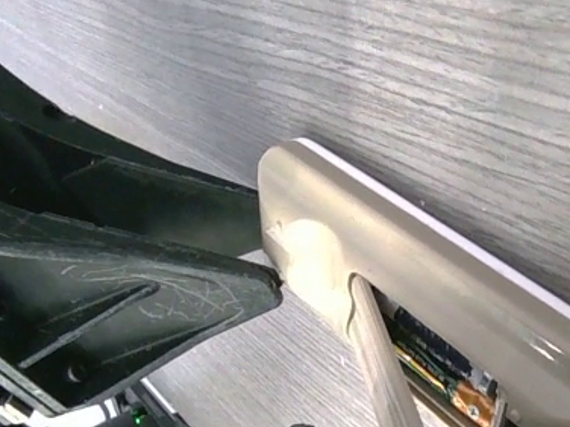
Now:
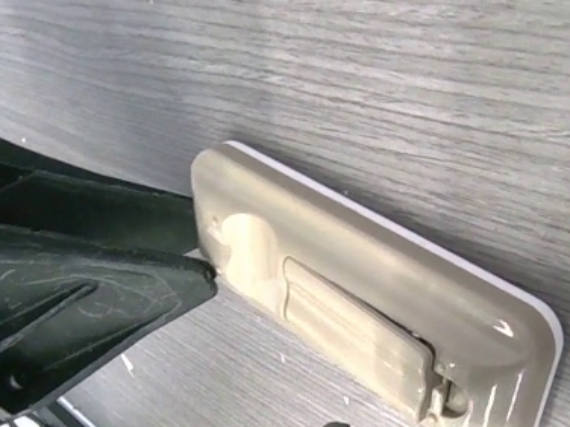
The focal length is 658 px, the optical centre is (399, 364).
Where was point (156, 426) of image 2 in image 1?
[215, 403]
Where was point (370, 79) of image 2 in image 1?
[460, 83]
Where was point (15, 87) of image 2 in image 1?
[95, 53]
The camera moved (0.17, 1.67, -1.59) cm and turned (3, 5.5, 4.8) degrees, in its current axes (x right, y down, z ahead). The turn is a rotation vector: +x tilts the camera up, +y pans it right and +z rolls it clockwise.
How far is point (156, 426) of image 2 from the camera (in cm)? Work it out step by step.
In image 1: (215, 403)
Lens distortion: small
Corrected for the turn = (215, 403) rotated by (-3, -5.5, -4.8) degrees = (149, 458)
Shift in y = 458 - 426 = 32 px
Pixels from centre = 458 - 364 = 94 px
Depth = (focal length * move down - pixels from centre * move ahead) / shift = (658 * 1.67 - 94 * (-1.59)) / 32 = (1098.86 - (-149.46)) / 32 = 1248.32 / 32 = 39.0 cm
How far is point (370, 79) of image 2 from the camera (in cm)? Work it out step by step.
In image 1: (460, 83)
Lens distortion: small
Corrected for the turn = (460, 83) rotated by (-3, -5.5, -4.8) degrees = (374, 122)
Shift in y = 122 - 79 = 43 px
Pixels from centre = 122 - 364 = -242 px
Depth = (focal length * move down - pixels from centre * move ahead) / shift = (658 * 1.67 - (-242) * (-1.59)) / 43 = (1098.86 - 384.78) / 43 = 714.08 / 43 = 16.6 cm
